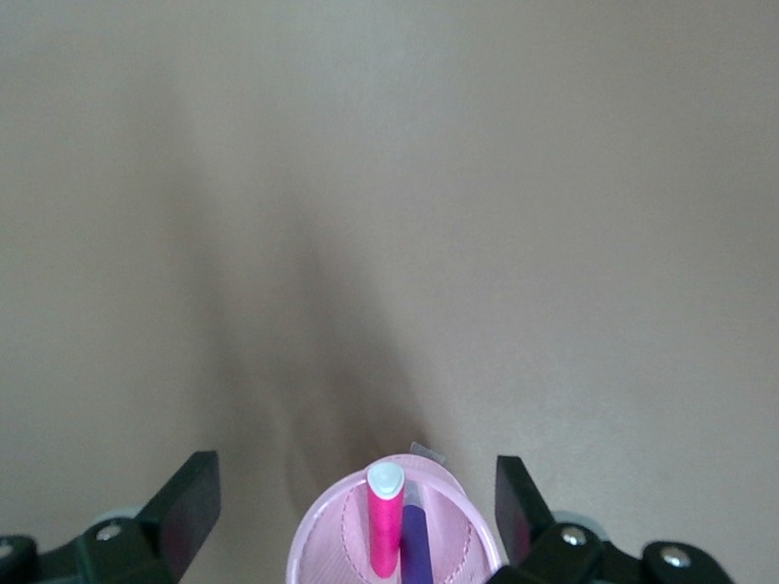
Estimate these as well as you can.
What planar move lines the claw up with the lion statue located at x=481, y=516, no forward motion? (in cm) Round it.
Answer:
no lion statue in view
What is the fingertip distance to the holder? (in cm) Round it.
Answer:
around 7 cm
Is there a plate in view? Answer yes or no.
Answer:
no
